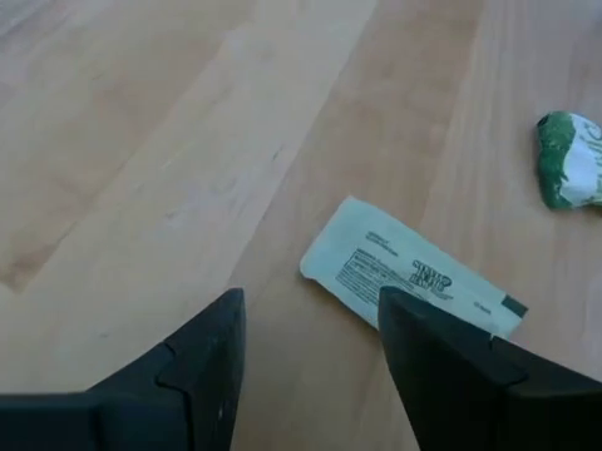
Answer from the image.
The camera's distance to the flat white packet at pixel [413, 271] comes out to 120 mm.
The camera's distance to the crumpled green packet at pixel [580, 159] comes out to 147 mm.
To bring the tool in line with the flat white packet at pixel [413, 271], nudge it right.
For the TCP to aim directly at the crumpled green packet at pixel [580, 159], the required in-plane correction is 103 mm right and 29 mm up.
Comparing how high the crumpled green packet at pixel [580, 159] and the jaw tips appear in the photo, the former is higher.
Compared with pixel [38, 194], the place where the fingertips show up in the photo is lower.
